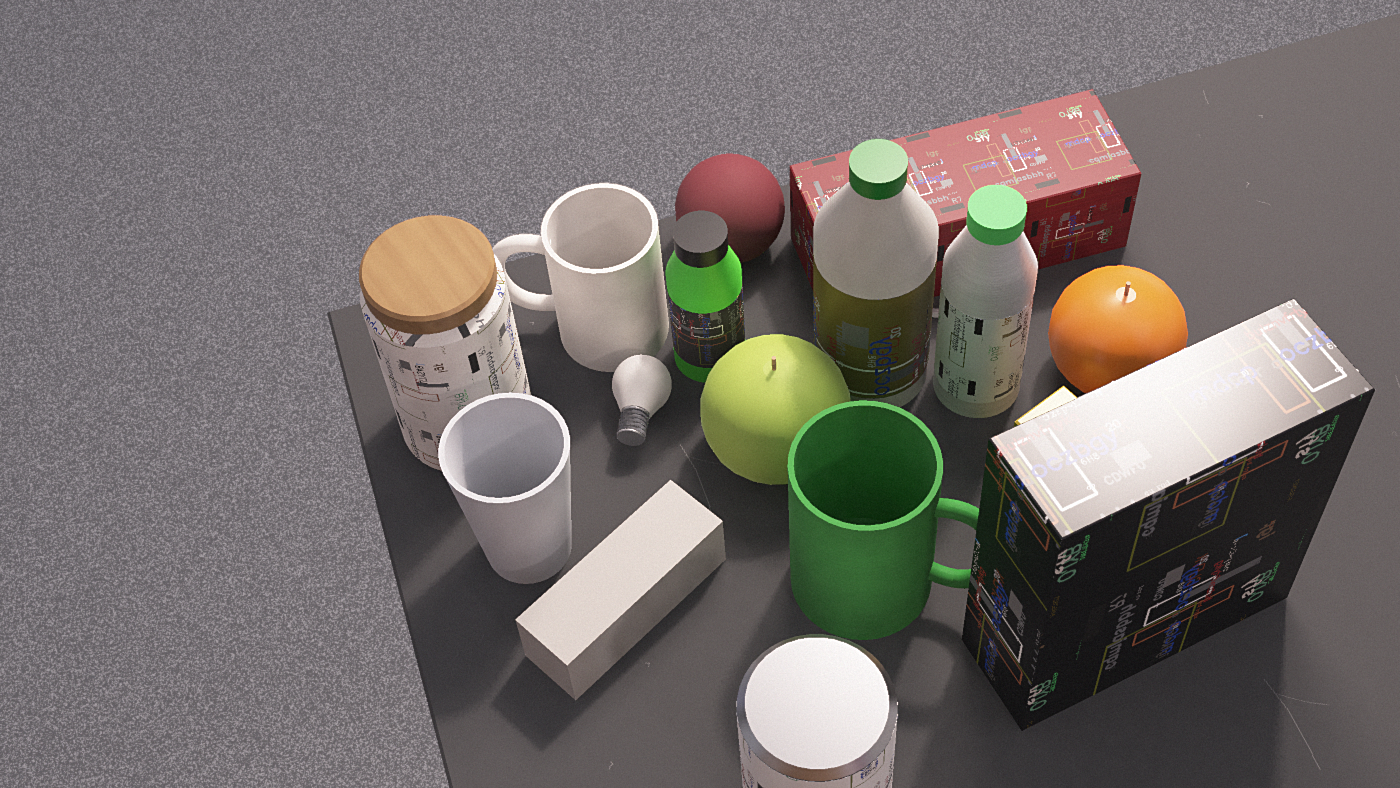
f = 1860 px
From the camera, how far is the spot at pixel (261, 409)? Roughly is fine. 221 centimeters
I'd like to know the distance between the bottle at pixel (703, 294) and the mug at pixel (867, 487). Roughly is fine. 14 centimeters
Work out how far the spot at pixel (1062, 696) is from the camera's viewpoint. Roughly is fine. 94 centimeters
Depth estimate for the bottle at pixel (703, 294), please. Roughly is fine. 103 centimeters
